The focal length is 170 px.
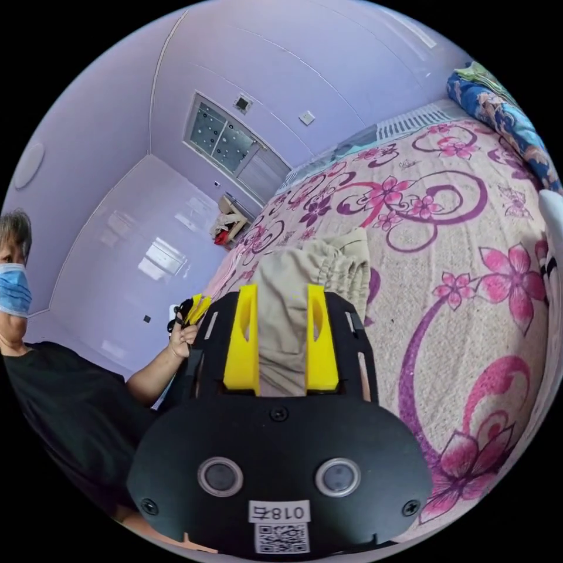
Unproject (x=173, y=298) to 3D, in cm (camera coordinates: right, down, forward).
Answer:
(-153.4, 16.4, 201.8)

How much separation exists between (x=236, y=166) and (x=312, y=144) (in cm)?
97.0

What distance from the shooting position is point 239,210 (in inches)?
83.09

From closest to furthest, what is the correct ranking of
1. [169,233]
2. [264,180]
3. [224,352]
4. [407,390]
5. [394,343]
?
[224,352] → [407,390] → [394,343] → [264,180] → [169,233]

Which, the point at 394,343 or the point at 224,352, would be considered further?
the point at 394,343

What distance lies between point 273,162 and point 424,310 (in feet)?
5.484

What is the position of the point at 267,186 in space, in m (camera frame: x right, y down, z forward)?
(-0.175, -1.113, 1.630)

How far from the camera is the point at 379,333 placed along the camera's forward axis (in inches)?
6.63

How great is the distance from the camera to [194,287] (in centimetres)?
218.8

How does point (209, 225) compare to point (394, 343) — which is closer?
point (394, 343)

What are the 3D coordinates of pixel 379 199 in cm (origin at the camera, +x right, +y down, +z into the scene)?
(20.4, -18.5, 28.8)

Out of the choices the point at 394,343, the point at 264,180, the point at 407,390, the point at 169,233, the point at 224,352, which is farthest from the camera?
the point at 169,233

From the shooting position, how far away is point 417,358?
0.398 ft

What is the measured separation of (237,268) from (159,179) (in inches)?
100.71

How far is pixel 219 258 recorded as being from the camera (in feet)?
7.819

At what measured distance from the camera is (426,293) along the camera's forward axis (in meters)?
0.148

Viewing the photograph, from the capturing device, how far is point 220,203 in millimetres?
2208

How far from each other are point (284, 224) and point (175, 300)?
6.974 ft

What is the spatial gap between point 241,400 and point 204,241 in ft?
8.538

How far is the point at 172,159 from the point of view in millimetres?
1677

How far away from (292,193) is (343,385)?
891mm

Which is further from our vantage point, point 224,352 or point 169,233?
point 169,233

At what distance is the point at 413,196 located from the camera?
0.726ft
